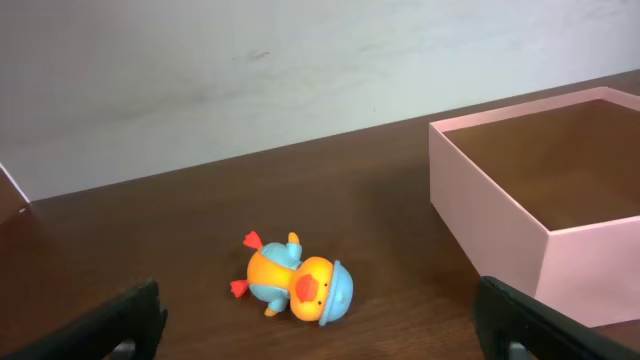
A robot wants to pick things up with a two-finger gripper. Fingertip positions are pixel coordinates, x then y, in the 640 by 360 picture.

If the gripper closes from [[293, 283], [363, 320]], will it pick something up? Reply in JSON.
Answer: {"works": false, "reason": "finger_hits_object"}

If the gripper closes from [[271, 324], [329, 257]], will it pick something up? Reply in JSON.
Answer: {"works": true}

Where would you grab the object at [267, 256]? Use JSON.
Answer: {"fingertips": [[258, 320], [327, 253]]}

